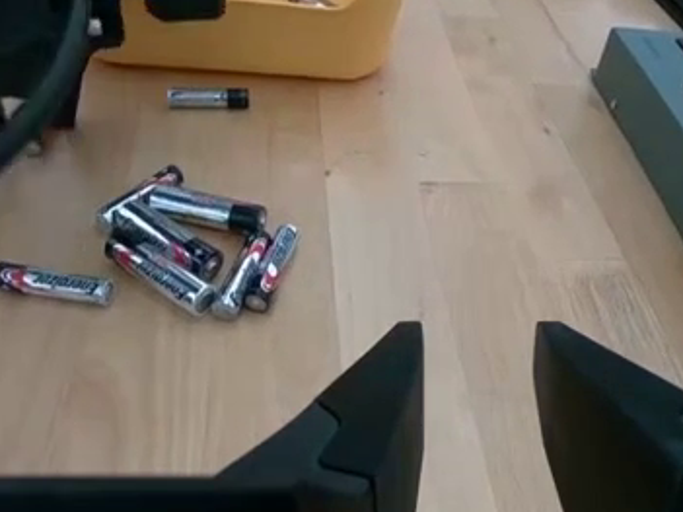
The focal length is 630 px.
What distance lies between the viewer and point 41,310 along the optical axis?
0.25 m

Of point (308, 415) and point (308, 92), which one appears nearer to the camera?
point (308, 415)

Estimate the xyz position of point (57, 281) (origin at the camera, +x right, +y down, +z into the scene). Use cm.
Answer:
(-10.5, 0.9, 25.0)

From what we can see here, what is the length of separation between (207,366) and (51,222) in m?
0.10

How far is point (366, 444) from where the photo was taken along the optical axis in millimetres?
65

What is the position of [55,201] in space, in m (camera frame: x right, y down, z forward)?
(-0.123, -0.024, 0.292)

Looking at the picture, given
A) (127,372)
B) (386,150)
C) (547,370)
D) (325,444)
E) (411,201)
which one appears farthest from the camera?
(386,150)

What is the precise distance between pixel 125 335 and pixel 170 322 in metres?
0.02

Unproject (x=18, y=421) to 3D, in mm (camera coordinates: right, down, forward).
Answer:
(-103, 53, 219)

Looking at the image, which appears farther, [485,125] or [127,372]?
[485,125]

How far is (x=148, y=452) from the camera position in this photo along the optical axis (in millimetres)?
213

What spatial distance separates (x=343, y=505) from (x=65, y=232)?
0.26 metres

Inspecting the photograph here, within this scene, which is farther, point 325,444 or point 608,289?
point 608,289

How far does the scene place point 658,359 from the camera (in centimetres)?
24.7

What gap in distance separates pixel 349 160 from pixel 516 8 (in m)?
0.24

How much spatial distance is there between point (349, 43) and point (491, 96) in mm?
95

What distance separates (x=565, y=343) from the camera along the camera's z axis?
3.65 inches

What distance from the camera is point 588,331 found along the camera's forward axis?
25.6 cm

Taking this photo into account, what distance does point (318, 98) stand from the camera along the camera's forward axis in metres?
0.36

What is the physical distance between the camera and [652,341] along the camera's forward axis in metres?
0.25

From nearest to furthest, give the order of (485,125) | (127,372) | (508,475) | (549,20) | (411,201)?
(508,475) < (127,372) < (411,201) < (485,125) < (549,20)

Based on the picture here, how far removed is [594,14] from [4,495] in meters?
0.53

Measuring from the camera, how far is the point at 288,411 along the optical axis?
225 mm
